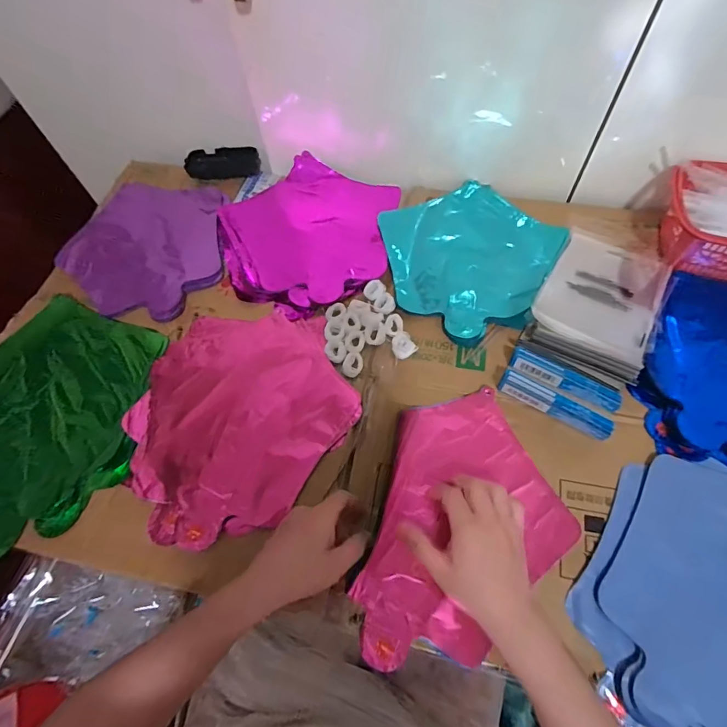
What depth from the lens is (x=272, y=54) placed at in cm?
54.1

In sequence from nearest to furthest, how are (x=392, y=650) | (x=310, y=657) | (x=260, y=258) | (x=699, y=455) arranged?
(x=392, y=650) → (x=699, y=455) → (x=310, y=657) → (x=260, y=258)

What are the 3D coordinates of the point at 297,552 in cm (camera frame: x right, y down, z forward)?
(-5.4, 15.5, 35.3)

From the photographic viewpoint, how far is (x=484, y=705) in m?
0.473

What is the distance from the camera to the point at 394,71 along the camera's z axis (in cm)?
55.7

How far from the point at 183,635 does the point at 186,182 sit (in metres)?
0.616

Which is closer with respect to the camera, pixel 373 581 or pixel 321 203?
pixel 373 581

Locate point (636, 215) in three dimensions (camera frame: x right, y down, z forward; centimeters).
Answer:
(38.0, -20.5, 59.6)

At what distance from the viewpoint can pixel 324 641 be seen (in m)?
0.488

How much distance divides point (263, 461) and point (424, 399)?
18.5cm

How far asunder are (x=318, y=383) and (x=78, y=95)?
41.05 inches

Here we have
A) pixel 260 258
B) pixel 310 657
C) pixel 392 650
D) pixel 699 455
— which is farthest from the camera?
pixel 260 258

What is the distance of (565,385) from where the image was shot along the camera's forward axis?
45.9 cm

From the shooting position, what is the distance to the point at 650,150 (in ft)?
1.823

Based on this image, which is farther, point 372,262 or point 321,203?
point 321,203

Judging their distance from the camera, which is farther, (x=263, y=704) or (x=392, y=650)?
(x=263, y=704)

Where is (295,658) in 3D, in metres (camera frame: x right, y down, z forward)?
(-0.076, 0.330, 0.480)

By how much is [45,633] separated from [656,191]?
1212 millimetres

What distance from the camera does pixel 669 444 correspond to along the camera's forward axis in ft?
1.436

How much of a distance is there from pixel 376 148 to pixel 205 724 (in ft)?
2.507

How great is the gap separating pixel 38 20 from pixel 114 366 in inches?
35.05

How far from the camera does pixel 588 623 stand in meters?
0.379

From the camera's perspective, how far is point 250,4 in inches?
19.34
